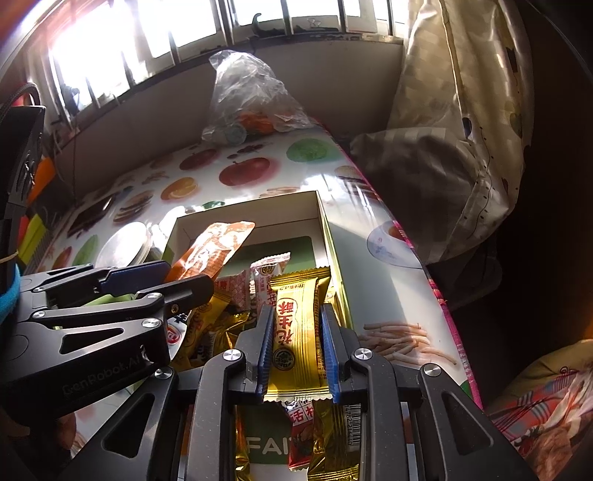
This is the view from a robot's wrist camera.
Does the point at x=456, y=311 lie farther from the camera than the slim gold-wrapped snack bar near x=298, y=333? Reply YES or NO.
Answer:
YES.
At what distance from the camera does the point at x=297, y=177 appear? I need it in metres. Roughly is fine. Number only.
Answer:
0.29
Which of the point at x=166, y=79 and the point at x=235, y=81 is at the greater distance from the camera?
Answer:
point at x=166, y=79
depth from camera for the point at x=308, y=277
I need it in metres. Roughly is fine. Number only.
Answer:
0.13
